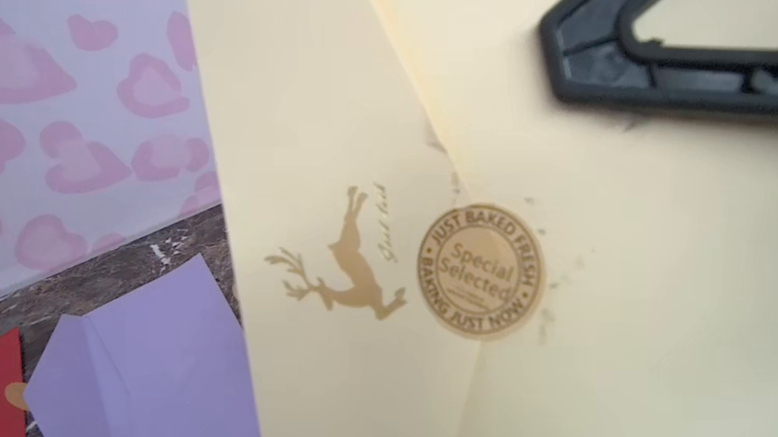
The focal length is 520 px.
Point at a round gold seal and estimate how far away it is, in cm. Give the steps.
Location: (481, 275)
Opposite edges: (420, 287), (541, 255)
Apparent span = sqrt((541 - 420)**2 + (287 - 255)**2) = 125 px
True span ~ 2.3 cm
Distance = focal length * true span / apparent span = 520 * 2.3 / 125 = 9.6 cm
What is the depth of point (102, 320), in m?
0.459
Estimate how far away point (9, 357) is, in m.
0.436
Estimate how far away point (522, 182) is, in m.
0.095
